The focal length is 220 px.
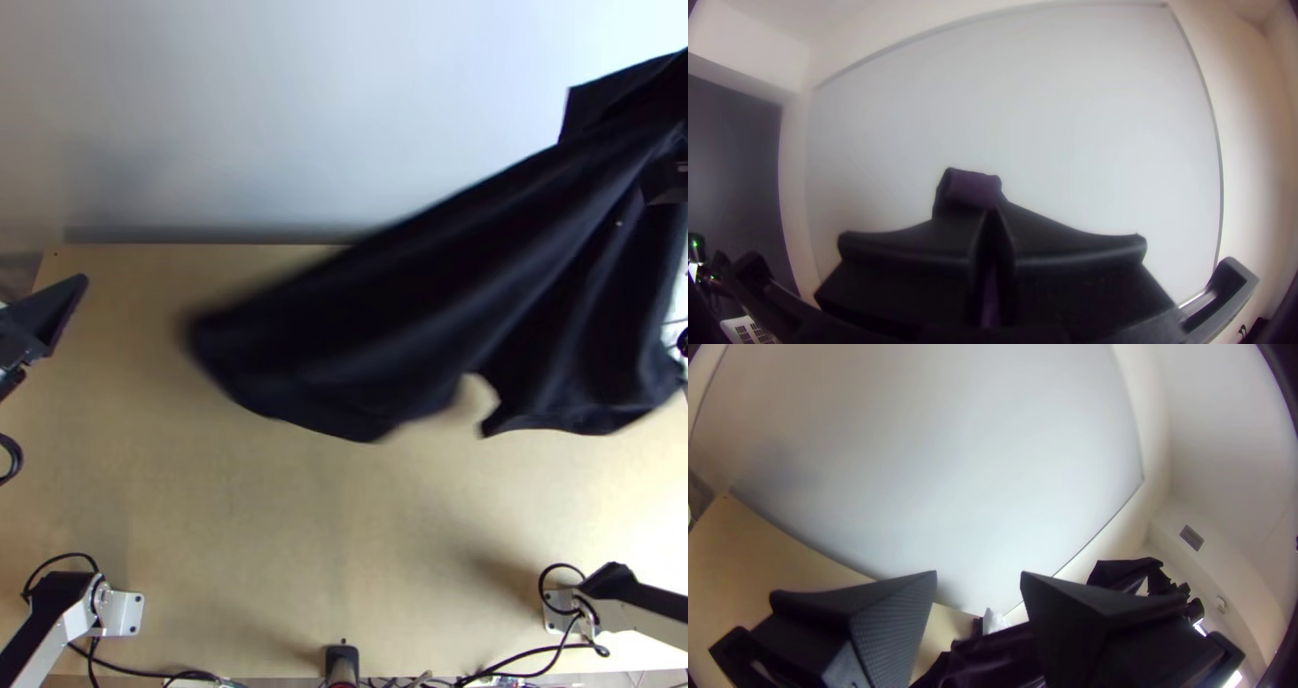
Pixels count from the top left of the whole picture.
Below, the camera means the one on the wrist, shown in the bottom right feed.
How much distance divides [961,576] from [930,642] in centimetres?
38.7

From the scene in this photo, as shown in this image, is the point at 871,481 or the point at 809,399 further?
the point at 871,481

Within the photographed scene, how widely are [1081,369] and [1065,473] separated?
0.42 meters

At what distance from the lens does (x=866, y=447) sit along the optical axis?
51.9 cm

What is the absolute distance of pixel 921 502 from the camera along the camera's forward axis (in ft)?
2.23

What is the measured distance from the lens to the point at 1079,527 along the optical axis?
108.0 cm

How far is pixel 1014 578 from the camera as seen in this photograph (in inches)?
43.84

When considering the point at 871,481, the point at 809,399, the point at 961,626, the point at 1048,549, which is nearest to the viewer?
the point at 809,399

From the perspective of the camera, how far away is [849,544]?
2.170 ft

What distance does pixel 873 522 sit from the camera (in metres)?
0.66

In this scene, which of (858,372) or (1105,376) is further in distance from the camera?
(1105,376)

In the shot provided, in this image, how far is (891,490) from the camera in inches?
24.38

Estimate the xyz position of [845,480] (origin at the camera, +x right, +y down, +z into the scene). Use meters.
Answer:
(-0.380, -0.116, 0.545)

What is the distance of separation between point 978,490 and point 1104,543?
1.07 meters

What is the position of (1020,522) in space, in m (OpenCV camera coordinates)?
(0.177, 0.013, 0.895)

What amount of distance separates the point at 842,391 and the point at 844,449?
0.16 metres

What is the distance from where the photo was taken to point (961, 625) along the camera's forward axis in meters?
0.82

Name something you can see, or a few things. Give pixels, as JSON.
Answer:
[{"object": "t-shirt", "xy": [993, 656]}]
